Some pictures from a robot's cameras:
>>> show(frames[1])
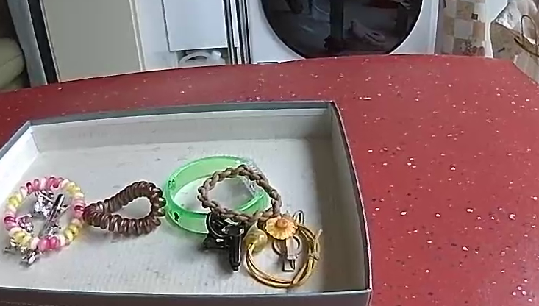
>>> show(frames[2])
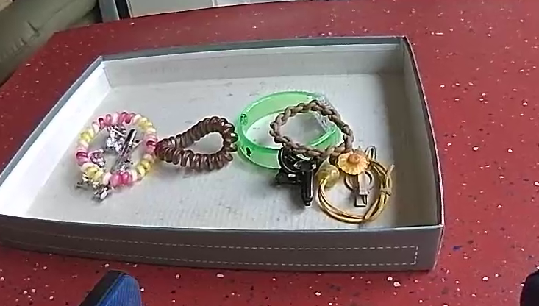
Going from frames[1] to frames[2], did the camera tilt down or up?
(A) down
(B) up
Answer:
A
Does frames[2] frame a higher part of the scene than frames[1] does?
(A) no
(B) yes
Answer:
A
